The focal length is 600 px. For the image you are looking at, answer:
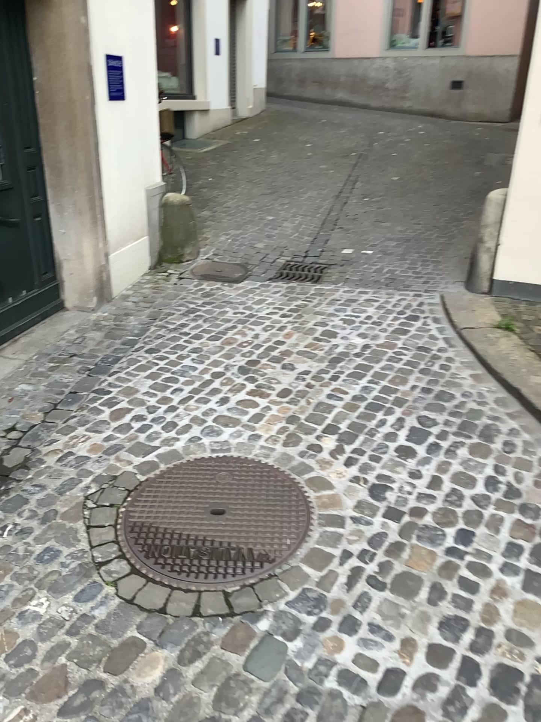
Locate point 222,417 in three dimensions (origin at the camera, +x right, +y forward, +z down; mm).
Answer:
(-224, 2867, 308)

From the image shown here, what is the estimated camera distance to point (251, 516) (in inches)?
88.3

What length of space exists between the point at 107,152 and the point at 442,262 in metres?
2.75

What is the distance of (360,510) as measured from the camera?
226 cm

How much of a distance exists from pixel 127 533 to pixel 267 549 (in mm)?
509

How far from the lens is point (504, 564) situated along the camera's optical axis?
2018mm

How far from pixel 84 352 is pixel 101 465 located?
3.92 ft

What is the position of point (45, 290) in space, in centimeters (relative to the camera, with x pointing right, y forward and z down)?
(-146, 390, -41)

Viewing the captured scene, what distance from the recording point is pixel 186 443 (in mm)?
2678

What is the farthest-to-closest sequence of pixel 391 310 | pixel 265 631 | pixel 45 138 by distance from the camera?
pixel 391 310, pixel 45 138, pixel 265 631

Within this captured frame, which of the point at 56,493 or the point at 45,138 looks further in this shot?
the point at 45,138

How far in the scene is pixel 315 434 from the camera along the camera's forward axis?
2.73 meters

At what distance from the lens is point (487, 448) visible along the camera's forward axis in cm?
265

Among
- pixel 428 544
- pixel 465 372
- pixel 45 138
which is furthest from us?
pixel 45 138

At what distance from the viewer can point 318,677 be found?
1.62 metres

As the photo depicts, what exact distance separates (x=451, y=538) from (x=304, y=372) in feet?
4.44

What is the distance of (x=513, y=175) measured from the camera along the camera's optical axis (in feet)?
12.8

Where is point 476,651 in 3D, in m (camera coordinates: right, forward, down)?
(0.59, 1.70, 0.85)

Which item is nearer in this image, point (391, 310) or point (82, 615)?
point (82, 615)

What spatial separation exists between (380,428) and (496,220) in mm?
2064

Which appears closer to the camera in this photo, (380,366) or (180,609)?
(180,609)

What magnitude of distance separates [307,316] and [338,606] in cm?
242

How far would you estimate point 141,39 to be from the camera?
3.98 meters
